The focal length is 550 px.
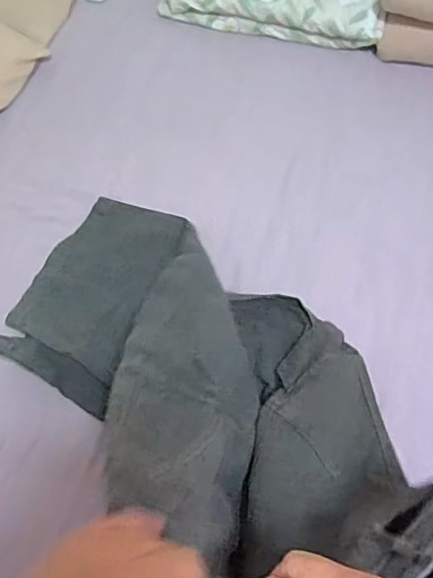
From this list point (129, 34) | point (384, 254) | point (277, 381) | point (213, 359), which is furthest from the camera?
point (129, 34)

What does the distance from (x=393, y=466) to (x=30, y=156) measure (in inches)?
30.94

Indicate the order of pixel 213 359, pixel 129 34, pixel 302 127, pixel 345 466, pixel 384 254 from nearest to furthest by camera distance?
pixel 345 466
pixel 213 359
pixel 384 254
pixel 302 127
pixel 129 34

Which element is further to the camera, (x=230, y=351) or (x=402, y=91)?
(x=402, y=91)

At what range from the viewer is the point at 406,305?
0.854 metres

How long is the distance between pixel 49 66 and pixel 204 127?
1.074 ft

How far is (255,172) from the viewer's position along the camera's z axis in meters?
0.995

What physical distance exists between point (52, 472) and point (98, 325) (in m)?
0.211

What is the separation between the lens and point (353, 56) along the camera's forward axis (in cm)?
113.6

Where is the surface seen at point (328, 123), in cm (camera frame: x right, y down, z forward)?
(20.9, -30.8, 100.9)

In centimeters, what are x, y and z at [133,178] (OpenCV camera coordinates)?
(-15.3, -20.4, 101.4)

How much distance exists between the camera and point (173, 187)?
1.008 meters

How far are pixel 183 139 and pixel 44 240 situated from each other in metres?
0.319

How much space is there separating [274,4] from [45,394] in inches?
32.50

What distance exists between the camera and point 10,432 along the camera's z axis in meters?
0.815

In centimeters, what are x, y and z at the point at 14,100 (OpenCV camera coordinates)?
(-38.0, -35.4, 102.6)

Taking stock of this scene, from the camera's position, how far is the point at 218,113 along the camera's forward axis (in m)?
1.060

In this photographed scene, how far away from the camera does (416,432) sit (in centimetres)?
77.7

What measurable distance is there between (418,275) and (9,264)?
2.215ft

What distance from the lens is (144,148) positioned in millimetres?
1036

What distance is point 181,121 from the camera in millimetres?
1054

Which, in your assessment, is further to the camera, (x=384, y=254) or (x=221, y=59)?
(x=221, y=59)

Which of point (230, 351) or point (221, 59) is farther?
point (221, 59)
